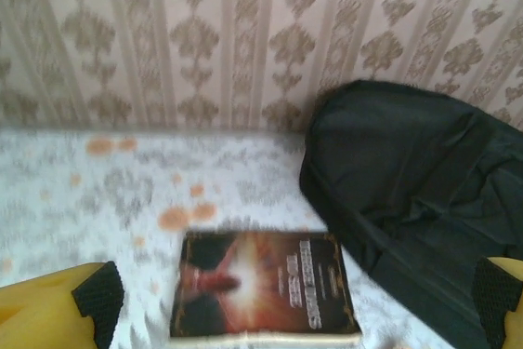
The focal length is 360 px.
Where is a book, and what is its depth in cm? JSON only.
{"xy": [259, 288], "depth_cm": 43.0}
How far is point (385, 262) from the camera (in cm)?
42.7
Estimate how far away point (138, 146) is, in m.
0.571
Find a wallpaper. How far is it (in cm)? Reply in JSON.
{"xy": [222, 13], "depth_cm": 49.2}
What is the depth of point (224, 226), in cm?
49.6
